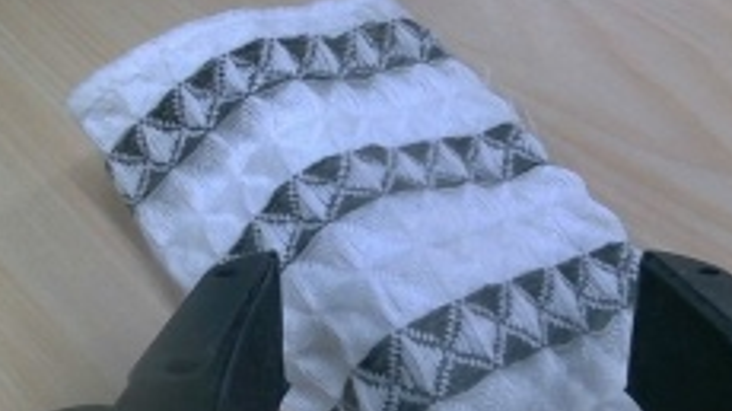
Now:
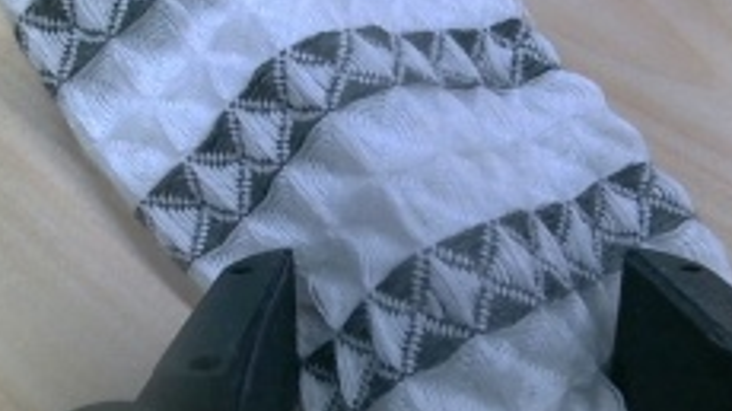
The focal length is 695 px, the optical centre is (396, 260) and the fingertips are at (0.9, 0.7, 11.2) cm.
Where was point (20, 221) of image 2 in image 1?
[103, 310]
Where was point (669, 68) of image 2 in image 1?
[694, 156]
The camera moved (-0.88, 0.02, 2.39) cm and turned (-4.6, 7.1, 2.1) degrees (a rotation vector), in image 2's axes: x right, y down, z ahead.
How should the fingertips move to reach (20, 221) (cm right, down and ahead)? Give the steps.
Same point in image 1: (103, 310)
Lens distortion: too large to triangulate
Depth ~ 12.1 cm
Right of the camera = (x - centre x) * depth / focal length = (20 - 396) * 12.1 / 695 = -6.5 cm
Down from the camera = (y - centre y) * depth / focal length = (221 - 260) * 12.1 / 695 = -0.7 cm
From the fingertips = (right, down, depth) - fingertips = (-6.5, -0.7, 12.1) - (0.9, 0.7, 11.2) = (-7.4, -1.4, 0.9) cm
Would the fingertips close on that exact spot? no
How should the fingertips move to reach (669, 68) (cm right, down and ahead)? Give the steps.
Same point in image 1: (694, 156)
Lens distortion: small
With the camera's turn undone = (694, 156) rotated by (4.6, -7.1, -2.1) degrees = (596, 95)
Shift in x = 596 - 669 = -73 px
Pixels from centre = 596 - 396 = 200 px
Depth = (focal length * move right - pixels from centre * move ahead) / shift = (695 * (-0.88) - 200 * 2.39) / (-73) = (-611.6 - 478) / (-73) = -1089.6 / (-73) = 14.9 cm
Right of the camera = (x - centre x) * depth / focal length = (669 - 396) * 14.9 / 695 = 5.9 cm
Down from the camera = (y - centre y) * depth / focal length = (68 - 260) * 14.9 / 695 = -4.1 cm
From the fingertips = (right, down, depth) - fingertips = (5.9, -4.1, 14.9) - (0.9, 0.7, 11.2) = (5.0, -4.8, 3.7) cm
Would the fingertips close on that exact spot? no
